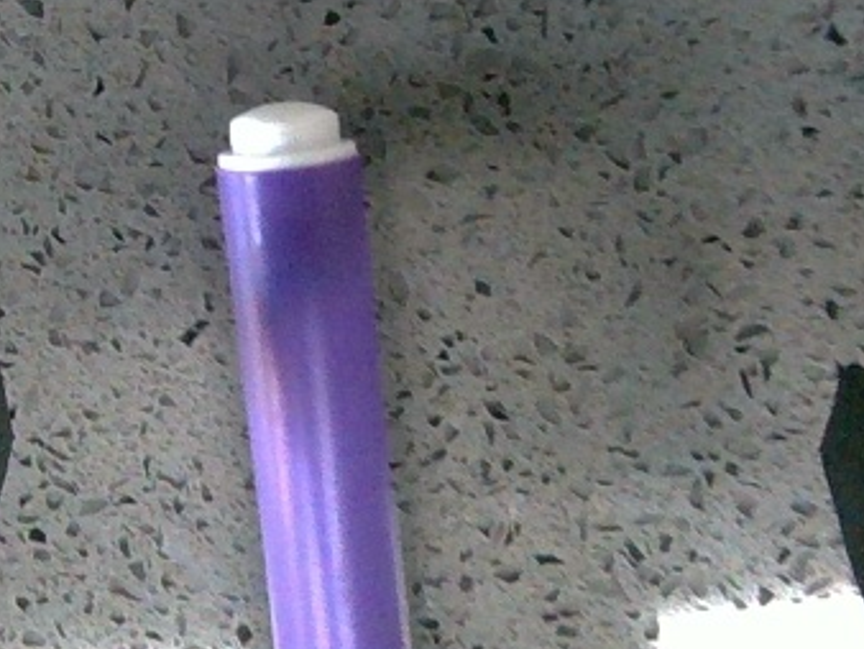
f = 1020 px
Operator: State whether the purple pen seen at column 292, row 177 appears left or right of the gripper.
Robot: I'd say left.
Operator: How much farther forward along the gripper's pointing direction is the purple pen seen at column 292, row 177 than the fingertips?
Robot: 0.6 inches or so.
